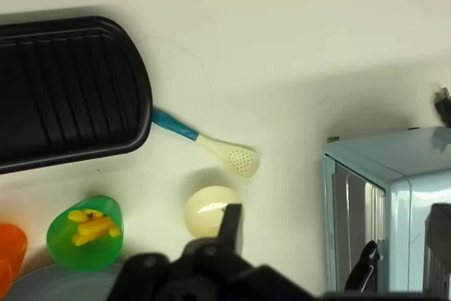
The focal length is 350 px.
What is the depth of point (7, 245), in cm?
39.3
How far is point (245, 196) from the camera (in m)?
0.492
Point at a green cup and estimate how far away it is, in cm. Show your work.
Pixel: (87, 258)
Opposite edges: (84, 199), (84, 271)
Apparent size = 271 - 199 = 72 px
Real size ≈ 8.1 cm
Distance = focal length · real size / apparent size = 350 · 8.1 / 72 = 39.4 cm
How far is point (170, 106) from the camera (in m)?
0.430
